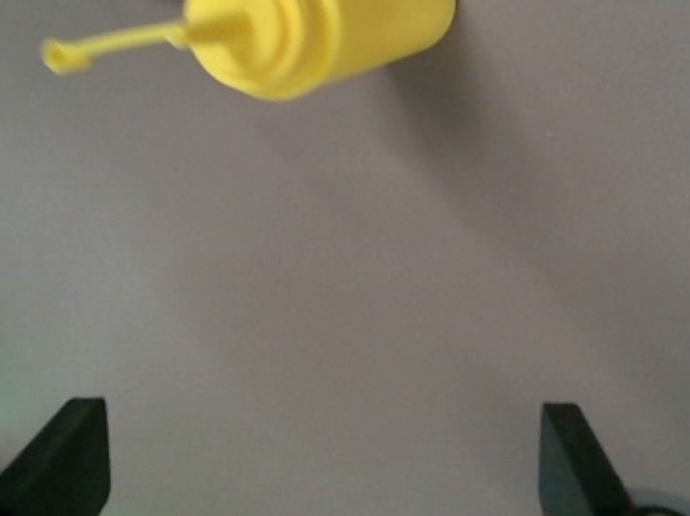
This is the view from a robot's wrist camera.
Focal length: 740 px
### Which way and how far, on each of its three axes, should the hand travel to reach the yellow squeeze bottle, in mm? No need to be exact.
left by 13 mm; up by 92 mm; forward by 50 mm

